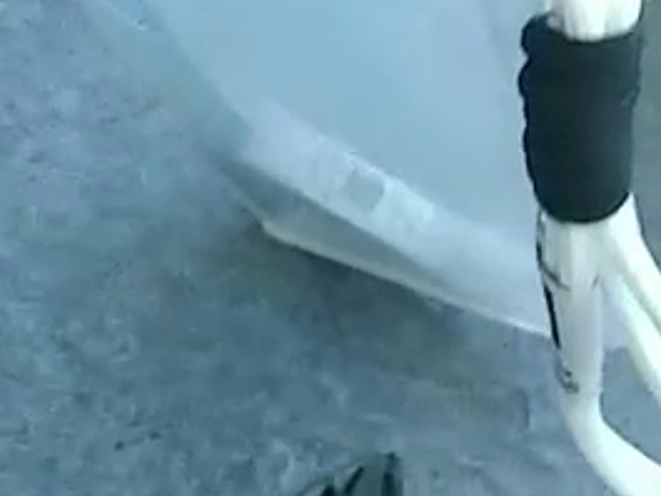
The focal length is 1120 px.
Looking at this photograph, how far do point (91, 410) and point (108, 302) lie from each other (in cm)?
3.4

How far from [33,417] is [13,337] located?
25 millimetres

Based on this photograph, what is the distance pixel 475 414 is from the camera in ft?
1.09

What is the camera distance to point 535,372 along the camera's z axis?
341mm

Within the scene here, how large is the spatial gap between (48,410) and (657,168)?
218mm

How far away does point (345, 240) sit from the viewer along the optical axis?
0.32m

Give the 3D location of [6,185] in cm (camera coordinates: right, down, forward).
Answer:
(-9.6, -1.9, 35.6)

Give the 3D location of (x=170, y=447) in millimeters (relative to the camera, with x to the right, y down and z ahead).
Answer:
(-43, 55, 317)

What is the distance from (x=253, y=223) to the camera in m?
0.36

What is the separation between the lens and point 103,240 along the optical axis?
1.146 feet

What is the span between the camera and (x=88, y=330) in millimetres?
333

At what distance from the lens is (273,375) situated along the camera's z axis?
33.2 cm

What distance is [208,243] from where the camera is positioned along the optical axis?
0.35 m

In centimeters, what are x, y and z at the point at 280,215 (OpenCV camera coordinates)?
(-1.4, -0.9, 33.3)

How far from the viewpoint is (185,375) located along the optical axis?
1.080ft
